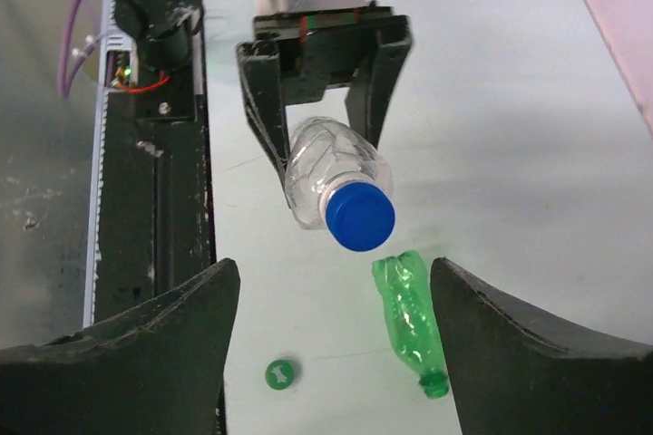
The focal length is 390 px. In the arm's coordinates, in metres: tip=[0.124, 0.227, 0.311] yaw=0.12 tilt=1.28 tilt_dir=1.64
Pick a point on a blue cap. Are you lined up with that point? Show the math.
Blue cap: pixel (359, 207)
Going straight down, the gripper lands at: (292, 339)
Offset right in the image ≈ 0.012 m
Offset up in the image ≈ 0.027 m
Image right, in the arm's axes = (cos(yaw), sin(yaw)) = (cos(0.12), sin(0.12)) = (0.993, 0.120)
Image up, in the arm's axes = (-sin(yaw), cos(yaw)) = (-0.120, 0.993)
Move = offset right · image right + offset up · image up = 0.012 · (0.993, 0.120) + 0.027 · (-0.120, 0.993) = (0.009, 0.028) m
New position = tip + move = (0.124, 0.227) + (0.009, 0.028) = (0.133, 0.255) m
Length of the move = √(0.009² + 0.028²) = 0.029 m
Lined up (within 0.02 m)? 0.029 ≥ 0.02, so no
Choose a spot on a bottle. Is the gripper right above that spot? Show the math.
Bottle: pixel (338, 181)
Going straight down, the gripper lands at: (292, 339)
Offset right in the image ≈ 0.005 m
Offset up in the image ≈ 0.044 m
Image right, in the arm's axes = (cos(yaw), sin(yaw)) = (cos(0.12), sin(0.12)) = (0.993, 0.120)
Image up, in the arm's axes = (-sin(yaw), cos(yaw)) = (-0.120, 0.993)
Move = offset right · image right + offset up · image up = 0.005 · (0.993, 0.120) + 0.044 · (-0.120, 0.993) = (0.000, 0.044) m
New position = tip + move = (0.124, 0.227) + (0.000, 0.044) = (0.124, 0.271) m
Length of the move = √(0.000² + 0.044²) = 0.044 m
Lined up (within 0.02 m)? 0.044 ≥ 0.02, so no
